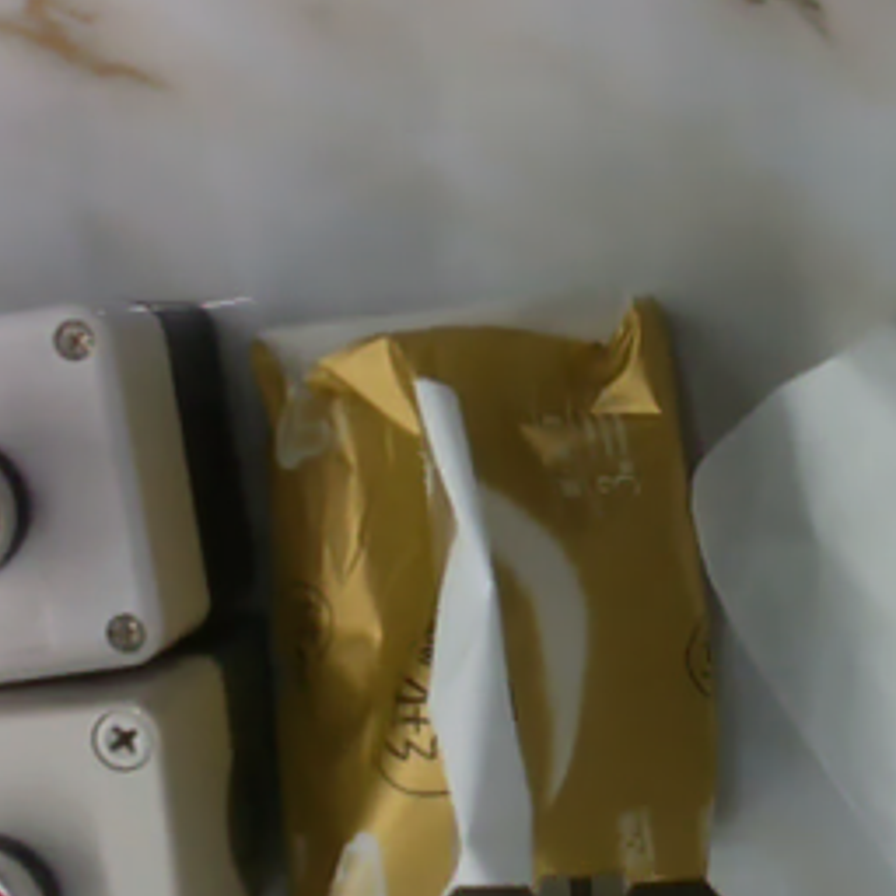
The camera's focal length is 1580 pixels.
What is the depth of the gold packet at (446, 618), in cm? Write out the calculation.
True size ~ 9.3 cm
Opposite edges: (279, 631), (705, 599)
Apparent size = sqrt((705 - 279)**2 + (631 - 599)**2) = 427 px
Depth = focal length * true size / apparent size = 1580 * 9.3 / 427 = 34.4 cm
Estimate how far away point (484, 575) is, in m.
0.286
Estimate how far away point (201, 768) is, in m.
0.314
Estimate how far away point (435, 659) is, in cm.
29.5
